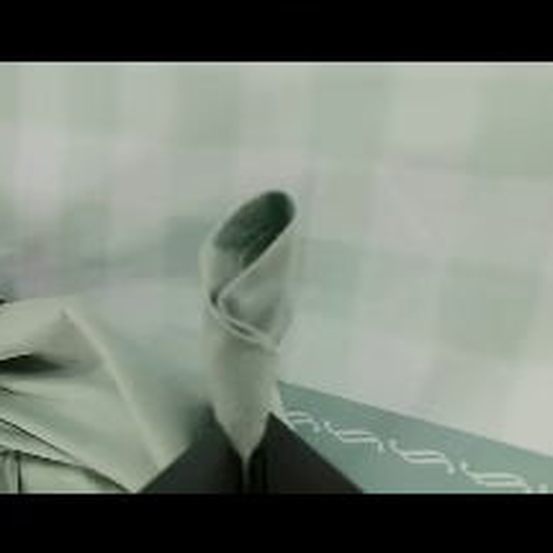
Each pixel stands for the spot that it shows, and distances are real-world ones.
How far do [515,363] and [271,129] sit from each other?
0.160 m

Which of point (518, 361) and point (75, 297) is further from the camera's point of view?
point (75, 297)

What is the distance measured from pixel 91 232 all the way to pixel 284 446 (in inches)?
9.41

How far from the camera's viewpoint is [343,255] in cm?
29.3

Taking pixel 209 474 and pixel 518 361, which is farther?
pixel 518 361

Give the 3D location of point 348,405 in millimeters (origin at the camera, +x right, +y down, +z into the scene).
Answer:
(36, 65, 298)

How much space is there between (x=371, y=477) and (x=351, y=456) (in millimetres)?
14

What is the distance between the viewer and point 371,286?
0.947 feet

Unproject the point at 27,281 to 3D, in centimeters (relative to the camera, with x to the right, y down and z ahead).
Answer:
(-16.3, 0.3, 37.8)

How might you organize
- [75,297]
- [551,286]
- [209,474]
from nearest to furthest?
1. [209,474]
2. [551,286]
3. [75,297]

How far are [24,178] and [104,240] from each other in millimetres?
73

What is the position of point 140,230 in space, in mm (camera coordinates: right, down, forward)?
(-79, -27, 340)

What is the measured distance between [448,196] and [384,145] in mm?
38

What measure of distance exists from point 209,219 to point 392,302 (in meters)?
0.108

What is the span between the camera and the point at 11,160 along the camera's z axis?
1.226 ft

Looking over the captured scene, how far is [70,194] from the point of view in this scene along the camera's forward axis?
35.8cm

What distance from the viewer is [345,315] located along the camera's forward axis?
295 mm

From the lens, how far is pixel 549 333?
10.20 inches

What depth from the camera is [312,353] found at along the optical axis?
30.4 centimetres

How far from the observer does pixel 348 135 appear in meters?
0.287

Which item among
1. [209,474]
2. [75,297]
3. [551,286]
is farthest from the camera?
[75,297]

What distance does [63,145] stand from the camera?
0.356 m

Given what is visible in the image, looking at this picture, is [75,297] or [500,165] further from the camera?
[75,297]
